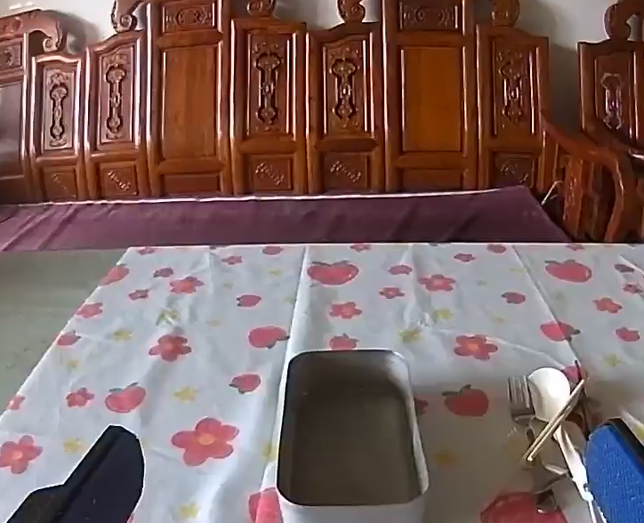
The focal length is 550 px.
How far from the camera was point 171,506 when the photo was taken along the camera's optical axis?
17.55 inches

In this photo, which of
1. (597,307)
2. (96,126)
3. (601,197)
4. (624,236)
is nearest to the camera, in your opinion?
(597,307)

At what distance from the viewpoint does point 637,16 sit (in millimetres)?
1348

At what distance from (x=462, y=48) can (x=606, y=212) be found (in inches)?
25.99

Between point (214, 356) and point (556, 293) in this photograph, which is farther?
point (556, 293)

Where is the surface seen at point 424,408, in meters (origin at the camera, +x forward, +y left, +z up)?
(0.557, -0.107, -0.156)

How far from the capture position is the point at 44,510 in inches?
3.03

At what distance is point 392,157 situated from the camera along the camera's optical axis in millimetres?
1521

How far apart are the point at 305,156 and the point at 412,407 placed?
1.149 metres

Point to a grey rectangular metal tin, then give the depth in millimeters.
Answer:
(350, 446), 509 millimeters

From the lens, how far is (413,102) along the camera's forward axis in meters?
1.484

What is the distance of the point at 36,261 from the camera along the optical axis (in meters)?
0.944

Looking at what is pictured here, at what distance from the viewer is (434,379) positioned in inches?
23.64

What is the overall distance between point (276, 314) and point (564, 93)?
4.052 feet

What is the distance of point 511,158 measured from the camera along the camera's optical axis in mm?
1487

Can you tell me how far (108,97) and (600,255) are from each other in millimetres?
1437

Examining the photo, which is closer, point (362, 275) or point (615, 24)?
point (362, 275)

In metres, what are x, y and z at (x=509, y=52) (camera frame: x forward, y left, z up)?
(1.422, -0.526, 0.602)
